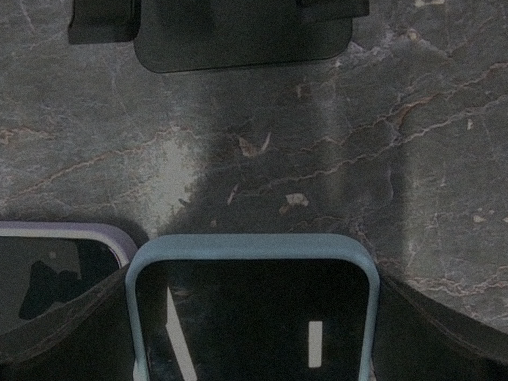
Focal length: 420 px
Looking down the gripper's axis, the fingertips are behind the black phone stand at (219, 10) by 5 cm.
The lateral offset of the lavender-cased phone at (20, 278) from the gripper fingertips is 9 cm to the left.
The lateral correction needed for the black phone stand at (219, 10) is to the left.
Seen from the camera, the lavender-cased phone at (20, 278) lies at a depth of 16 cm.
